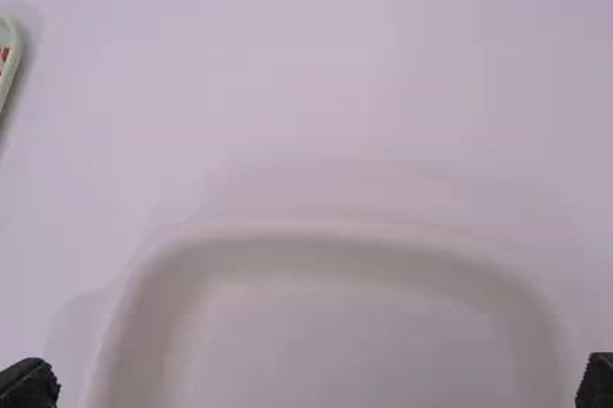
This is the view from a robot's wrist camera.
Input: How far must the end effector move forward until its tips are level with the white shallow dish located at column 298, row 368? In millimeters, please.
Output: 116 mm
Input: What's the left-right separation from the fingertips to the white shallow dish located at column 298, row 368? In millimeters, please.
Output: left: 10 mm
